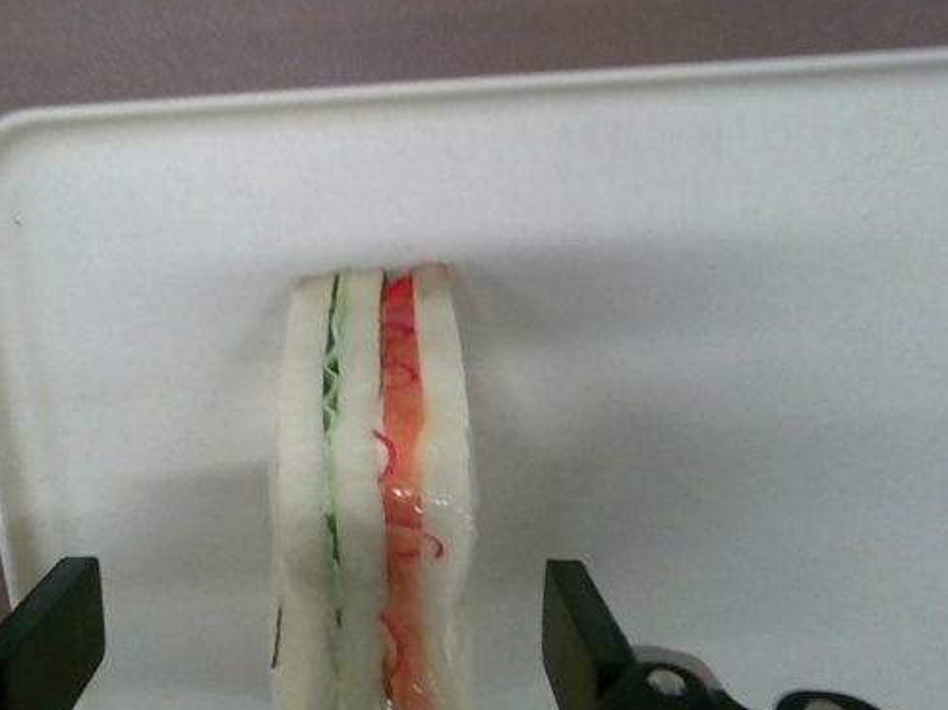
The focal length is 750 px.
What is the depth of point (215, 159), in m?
0.22
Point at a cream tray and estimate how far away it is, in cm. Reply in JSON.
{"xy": [730, 339], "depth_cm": 23.9}
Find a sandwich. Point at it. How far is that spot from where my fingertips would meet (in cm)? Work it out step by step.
Where the fingertips would meet: at (328, 569), depth ≈ 16.3 cm
Sandwich: at (376, 515), depth ≈ 17.1 cm
Forward = object depth - fingertip depth = 17.1 - 16.3 = 0.8 cm
Right of the fingertips ≈ 1.0 cm
Down from the fingertips ≈ -1.0 cm
Total distance = sqrt(forward^2 + right^2 + down^2) = sqrt(0.8^2 + 1.0^2 + (-1.0)^2) = 1.6 cm
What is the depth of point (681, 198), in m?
0.23
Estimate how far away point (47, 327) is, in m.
0.23
